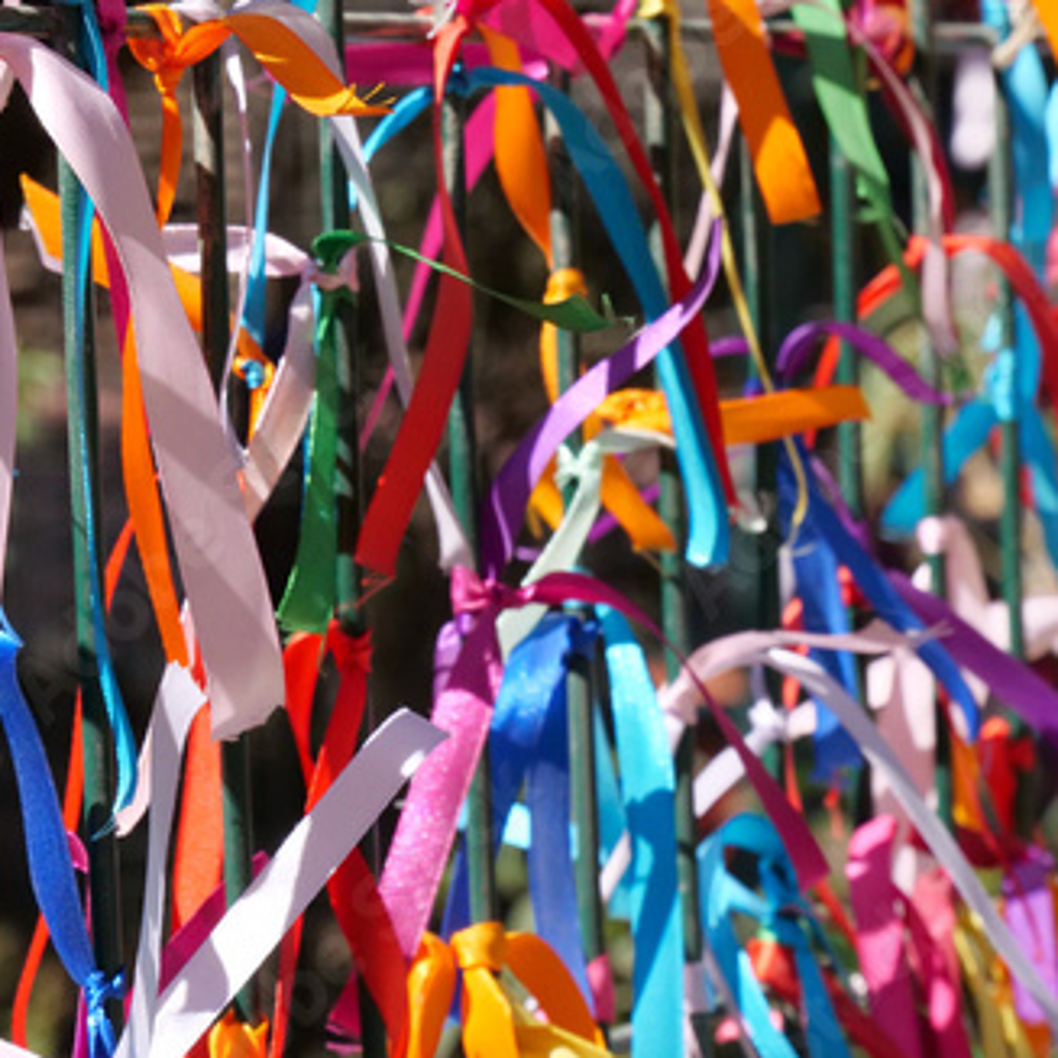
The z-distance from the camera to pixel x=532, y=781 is 0.942 m.
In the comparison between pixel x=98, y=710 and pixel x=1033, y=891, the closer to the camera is pixel x=98, y=710.
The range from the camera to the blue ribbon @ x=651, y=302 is 0.956 m.
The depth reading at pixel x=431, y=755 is 0.898 m.
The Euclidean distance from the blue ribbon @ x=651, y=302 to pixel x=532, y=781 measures 0.152 m.
